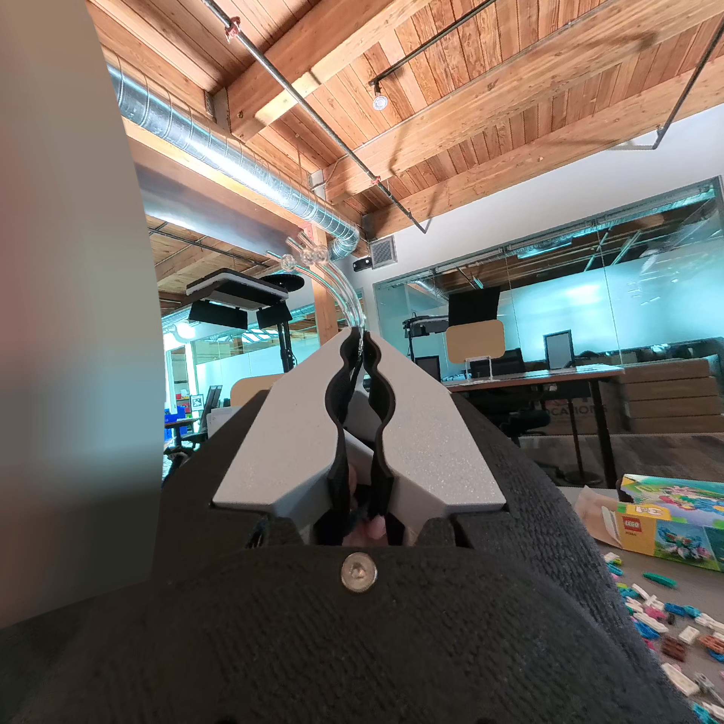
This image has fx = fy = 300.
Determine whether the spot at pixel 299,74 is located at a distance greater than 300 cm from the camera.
no

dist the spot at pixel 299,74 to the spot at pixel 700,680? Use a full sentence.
The real-world distance between the spot at pixel 299,74 and the spot at pixel 700,680 is approximately 294 cm.

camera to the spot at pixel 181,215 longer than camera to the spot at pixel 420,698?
yes

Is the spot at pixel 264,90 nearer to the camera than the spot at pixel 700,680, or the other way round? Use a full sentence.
Between the spot at pixel 700,680 and the spot at pixel 264,90, the one more in the foreground is the spot at pixel 700,680.

